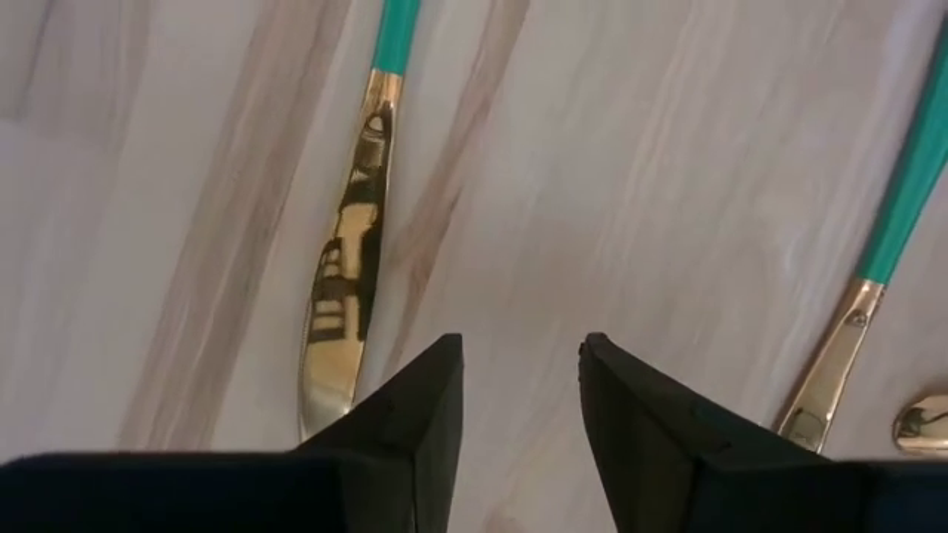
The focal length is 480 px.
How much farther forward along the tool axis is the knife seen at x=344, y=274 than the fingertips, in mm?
about 39 mm
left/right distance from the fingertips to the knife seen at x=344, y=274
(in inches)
left 2.0 in
